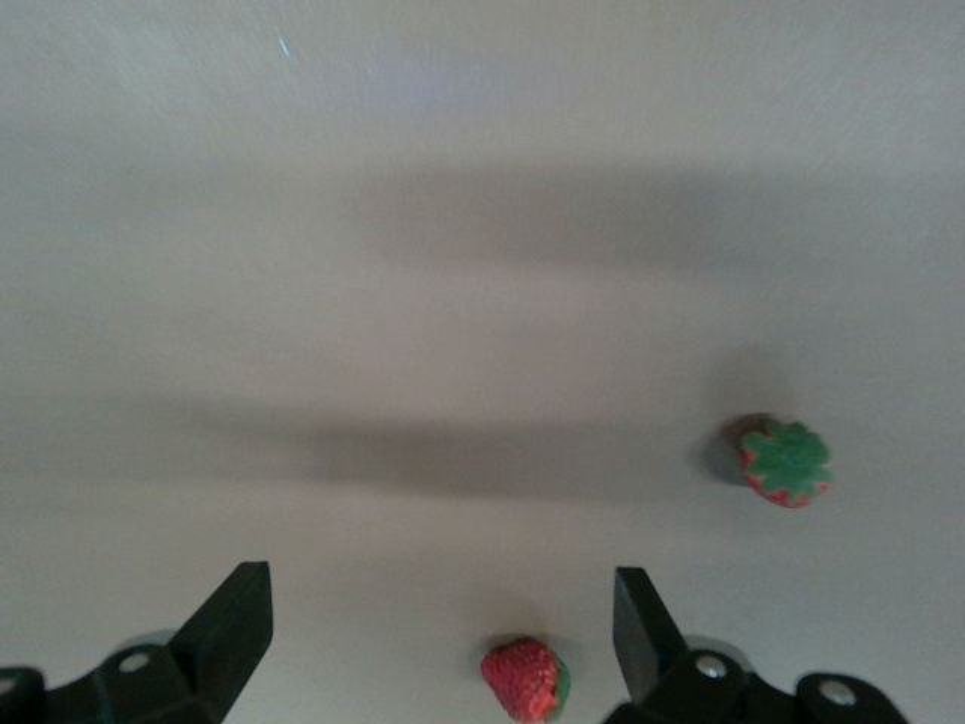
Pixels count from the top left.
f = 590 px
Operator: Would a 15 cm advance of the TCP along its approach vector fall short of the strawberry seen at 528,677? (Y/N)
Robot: N
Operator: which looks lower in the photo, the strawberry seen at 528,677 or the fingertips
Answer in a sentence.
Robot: In the photo, the strawberry seen at 528,677 appears lower than the fingertips.
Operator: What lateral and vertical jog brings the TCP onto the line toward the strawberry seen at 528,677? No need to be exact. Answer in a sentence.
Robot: 3 cm right and 9 cm down should do it.
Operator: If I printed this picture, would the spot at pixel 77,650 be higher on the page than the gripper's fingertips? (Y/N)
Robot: N.
